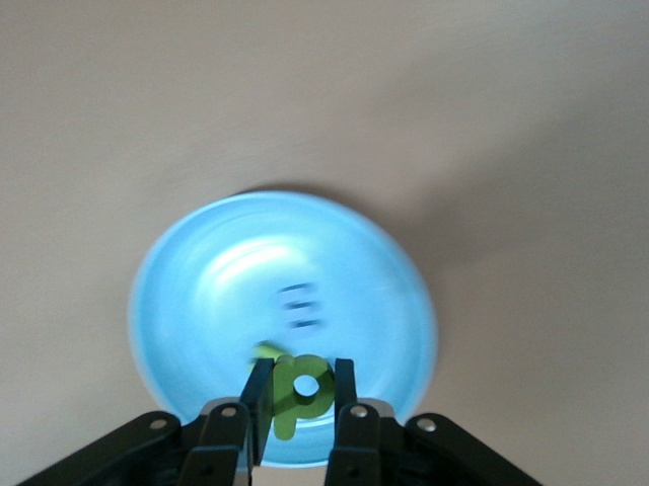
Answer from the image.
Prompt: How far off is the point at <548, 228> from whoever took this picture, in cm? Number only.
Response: 24.7

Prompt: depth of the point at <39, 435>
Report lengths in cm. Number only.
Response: 33.7

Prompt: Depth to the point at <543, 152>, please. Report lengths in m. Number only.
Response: 0.236

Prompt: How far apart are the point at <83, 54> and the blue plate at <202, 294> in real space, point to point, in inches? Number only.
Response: 6.8

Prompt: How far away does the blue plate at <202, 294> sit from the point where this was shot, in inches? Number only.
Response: 11.0

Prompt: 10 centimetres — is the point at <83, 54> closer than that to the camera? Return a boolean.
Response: False

